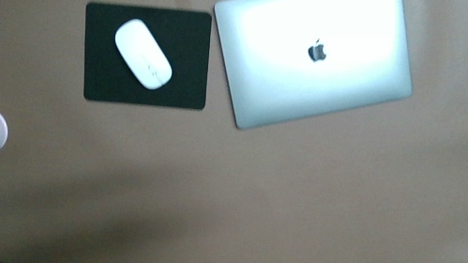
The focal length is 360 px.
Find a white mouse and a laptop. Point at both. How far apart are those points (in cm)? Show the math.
White mouse: pixel (142, 54), depth ≈ 58.4 cm
Laptop: pixel (319, 47), depth ≈ 60.1 cm
Offset across the image ≈ 29.0 cm
Depth offset = 60.1 − 58.4 = 1.7 cm
Straight-line distance = √(offset across the image² + depth offset²) = √(29.0² + 1.7²) = 29.0 cm
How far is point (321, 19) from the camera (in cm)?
59.4
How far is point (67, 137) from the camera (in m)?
0.628
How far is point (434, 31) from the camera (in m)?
0.603
